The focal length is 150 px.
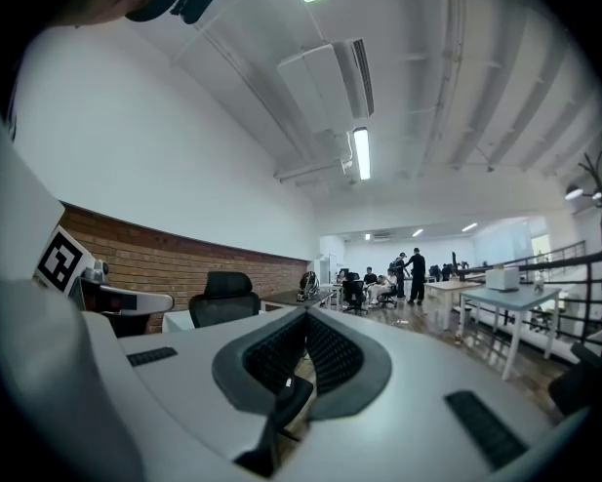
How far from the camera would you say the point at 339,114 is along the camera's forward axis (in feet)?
3.916

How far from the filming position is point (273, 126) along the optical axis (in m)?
1.676

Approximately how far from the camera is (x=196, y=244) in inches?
49.77

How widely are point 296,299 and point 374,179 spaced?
3079mm

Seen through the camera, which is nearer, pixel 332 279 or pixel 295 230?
pixel 295 230

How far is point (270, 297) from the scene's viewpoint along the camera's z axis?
212.0 cm

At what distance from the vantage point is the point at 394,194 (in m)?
3.003

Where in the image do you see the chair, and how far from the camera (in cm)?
[224, 295], 88.1 cm

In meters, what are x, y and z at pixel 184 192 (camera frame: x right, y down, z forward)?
(-0.993, -0.404, 1.050)

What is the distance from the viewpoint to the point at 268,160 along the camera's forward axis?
2.159 m

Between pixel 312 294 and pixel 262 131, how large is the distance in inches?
96.65

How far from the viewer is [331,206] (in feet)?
11.876

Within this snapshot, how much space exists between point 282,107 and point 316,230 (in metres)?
2.687

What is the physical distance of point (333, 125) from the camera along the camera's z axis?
132.6 centimetres

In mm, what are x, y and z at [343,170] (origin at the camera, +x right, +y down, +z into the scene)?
(636, -1059, 2027)

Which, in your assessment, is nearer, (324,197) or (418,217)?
(418,217)

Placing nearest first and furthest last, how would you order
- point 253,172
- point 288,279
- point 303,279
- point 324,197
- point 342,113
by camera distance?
1. point 342,113
2. point 253,172
3. point 303,279
4. point 288,279
5. point 324,197

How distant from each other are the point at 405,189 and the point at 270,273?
3.429 meters
